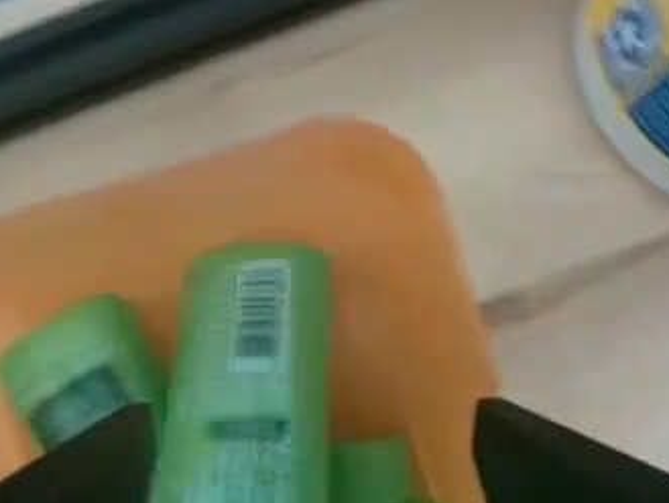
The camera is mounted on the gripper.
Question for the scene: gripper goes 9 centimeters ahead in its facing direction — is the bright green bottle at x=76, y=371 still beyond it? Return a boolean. false
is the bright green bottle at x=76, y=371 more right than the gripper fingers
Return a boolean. false
